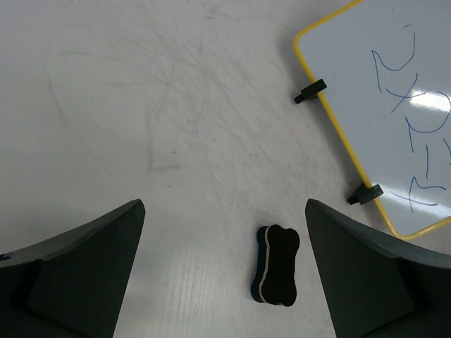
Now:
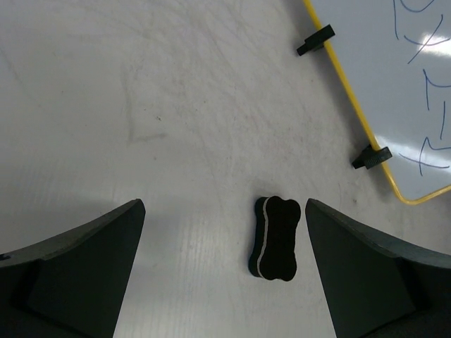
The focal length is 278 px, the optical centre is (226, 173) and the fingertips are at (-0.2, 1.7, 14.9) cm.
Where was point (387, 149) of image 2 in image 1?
[379, 186]
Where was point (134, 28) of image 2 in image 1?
[158, 78]
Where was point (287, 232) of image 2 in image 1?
[287, 259]
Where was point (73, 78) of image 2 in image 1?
[106, 116]
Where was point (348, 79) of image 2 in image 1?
[340, 125]
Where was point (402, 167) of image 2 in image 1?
[393, 204]
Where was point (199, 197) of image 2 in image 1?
[206, 223]
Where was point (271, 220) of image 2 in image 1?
[272, 246]
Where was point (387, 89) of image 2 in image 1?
[375, 133]
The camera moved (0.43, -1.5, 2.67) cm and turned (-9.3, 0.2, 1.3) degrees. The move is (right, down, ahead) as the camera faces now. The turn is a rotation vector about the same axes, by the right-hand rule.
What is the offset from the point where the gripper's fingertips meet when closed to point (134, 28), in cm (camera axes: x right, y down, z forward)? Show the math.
Same point in image 1: (158, 78)
Lens distortion: small
Without the rotation = (158, 78) rotated by (9.3, -0.2, -1.3) degrees = (149, 26)
Shift in x = 149 - 134 = 15 px
Pixels from centre = 149 - 226 = -77 px
Depth = (focal length * move right - pixels from centre * move ahead) / shift = (278 * 0.43 - (-77) * 2.67) / 15 = (119.54 - (-205.59)) / 15 = 325.13 / 15 = 21.7 cm
Right of the camera ≈ -7.3 cm
Down from the camera ≈ -11.5 cm
From the fingertips = (right, down, depth) - fingertips = (-7.3, -11.5, 21.7) - (-0.2, 1.7, 14.9) = (-7.1, -13.2, 6.8) cm
Would the fingertips close on that exact spot? no
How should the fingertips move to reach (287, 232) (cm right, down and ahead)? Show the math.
Same point in image 1: (287, 259)
Lens distortion: small
Without the rotation = (287, 259) rotated by (9.3, -0.2, -1.3) degrees = (285, 210)
Shift in y = 210 - 232 = -22 px
Pixels from centre = 210 - 173 = 37 px
Depth = (focal length * move down - pixels from centre * move ahead) / shift = (278 * (-1.5) - 37 * 2.67) / (-22) = (-417 - 98.79) / (-22) = -515.79 / (-22) = 23.4 cm
Right of the camera = (x - centre x) * depth / focal length = (287 - 226) * 23.4 / 278 = 5.1 cm
Down from the camera = (y - centre y) * depth / focal length = (232 - 173) * 23.4 / 278 = 5.0 cm
From the fingertips = (right, down, depth) - fingertips = (5.1, 5.0, 23.4) - (-0.2, 1.7, 14.9) = (5.3, 3.3, 8.5) cm
Would the fingertips close on that exact spot? no
